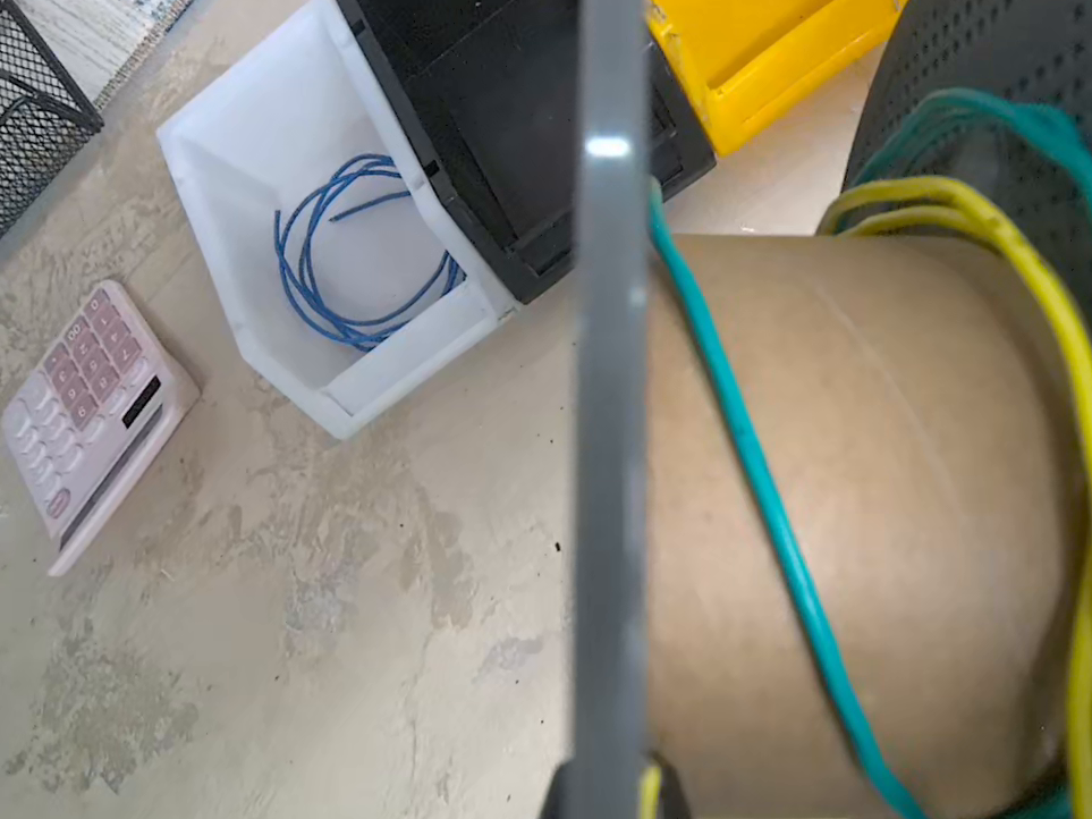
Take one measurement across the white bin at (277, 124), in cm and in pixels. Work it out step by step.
Actual size: about 18.6 cm
Edges: (226, 73), (414, 387)
Size in pixels = sqrt((414 - 226)^2 + (387 - 73)^2) = 366 px
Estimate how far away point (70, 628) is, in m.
0.47
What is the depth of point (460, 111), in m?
0.45
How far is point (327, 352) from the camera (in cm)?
42.3
